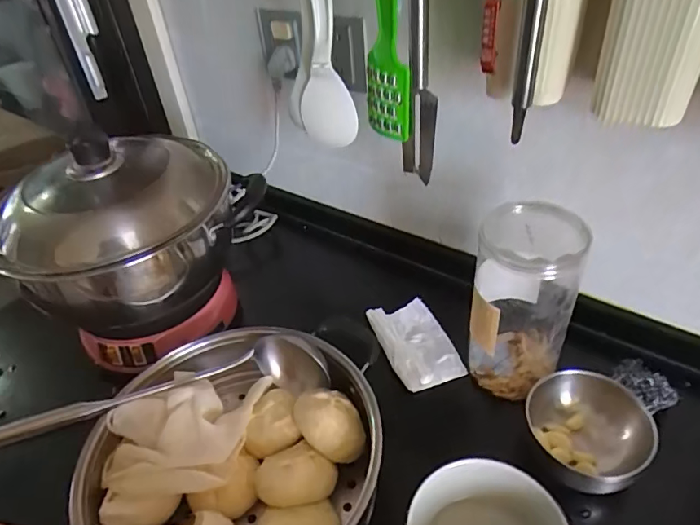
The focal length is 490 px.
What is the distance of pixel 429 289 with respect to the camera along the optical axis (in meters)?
0.753

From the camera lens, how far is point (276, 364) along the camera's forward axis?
548 millimetres

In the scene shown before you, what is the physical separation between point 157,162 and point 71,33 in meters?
0.365

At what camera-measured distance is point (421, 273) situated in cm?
75.1

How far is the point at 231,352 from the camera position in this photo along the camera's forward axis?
0.570 meters

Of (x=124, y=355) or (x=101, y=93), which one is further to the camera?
(x=101, y=93)

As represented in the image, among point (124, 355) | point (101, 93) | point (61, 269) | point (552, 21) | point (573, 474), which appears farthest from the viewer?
point (101, 93)

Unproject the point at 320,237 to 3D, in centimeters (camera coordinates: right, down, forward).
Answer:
(-5.0, -4.3, 84.6)

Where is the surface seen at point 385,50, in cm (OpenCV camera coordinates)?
(3.5, -21.2, 49.0)

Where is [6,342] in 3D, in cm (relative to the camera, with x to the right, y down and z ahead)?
(-106.5, 24.9, 152.6)

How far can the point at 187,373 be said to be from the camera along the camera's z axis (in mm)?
533

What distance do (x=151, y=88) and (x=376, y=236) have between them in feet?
1.991

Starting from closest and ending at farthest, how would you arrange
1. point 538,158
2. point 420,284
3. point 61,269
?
1. point 61,269
2. point 538,158
3. point 420,284

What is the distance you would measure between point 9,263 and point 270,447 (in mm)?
323

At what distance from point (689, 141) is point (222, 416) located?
514 mm

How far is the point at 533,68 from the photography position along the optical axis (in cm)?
41.2

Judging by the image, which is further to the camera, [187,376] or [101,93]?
[101,93]

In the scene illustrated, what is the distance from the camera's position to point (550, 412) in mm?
499

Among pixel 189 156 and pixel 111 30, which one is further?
pixel 111 30

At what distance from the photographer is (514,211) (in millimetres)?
483

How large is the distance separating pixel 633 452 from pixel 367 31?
533mm

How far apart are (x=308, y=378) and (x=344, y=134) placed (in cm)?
31.7

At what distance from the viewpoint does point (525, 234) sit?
0.461 m
